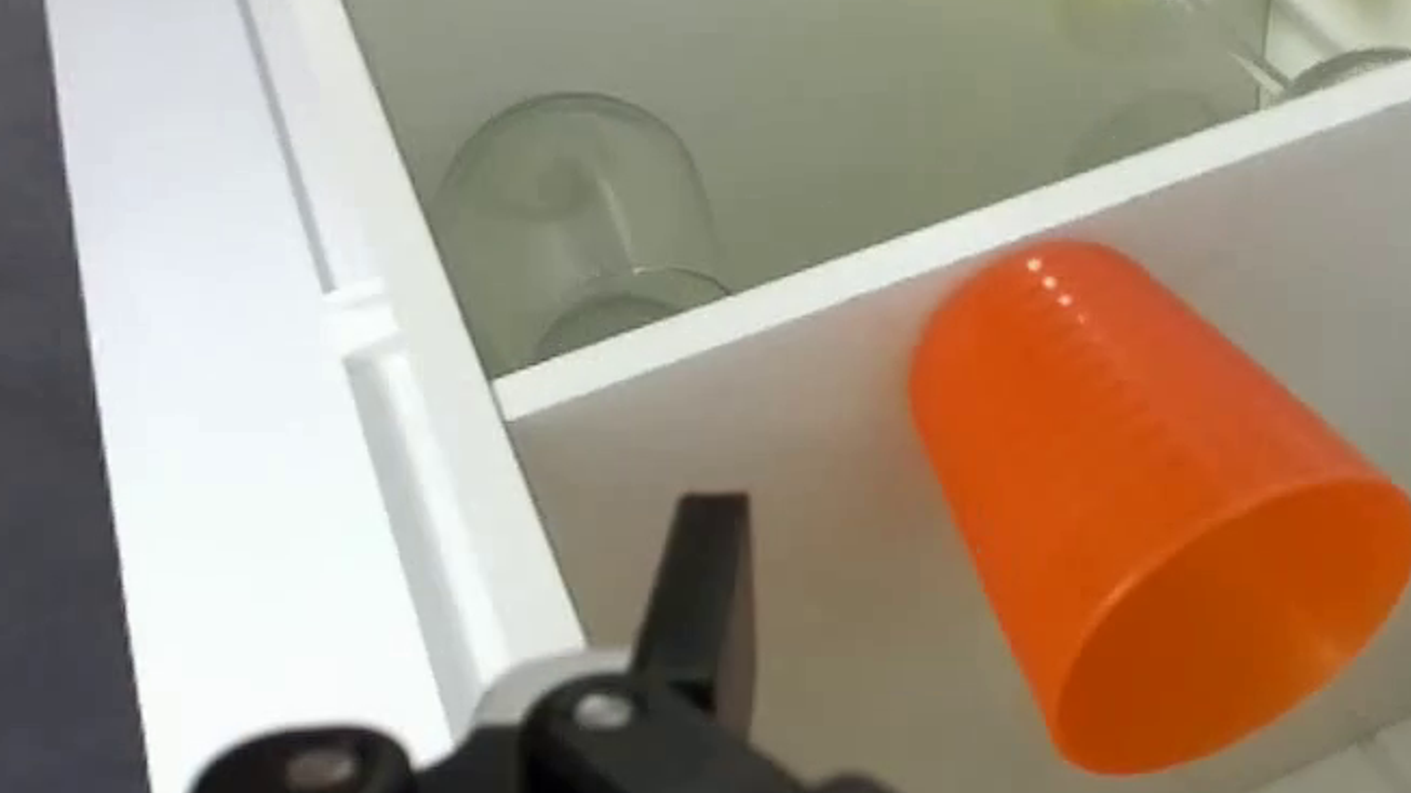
Prompt: How long is the orange cup in actual size? Answer in a sentence.
Response: The longest visible dimension of the orange cup is 10.5cm.

Prompt: How broad is the orange cup? Answer in a sentence.
Response: The real width of the orange cup is roughly 6.8cm.

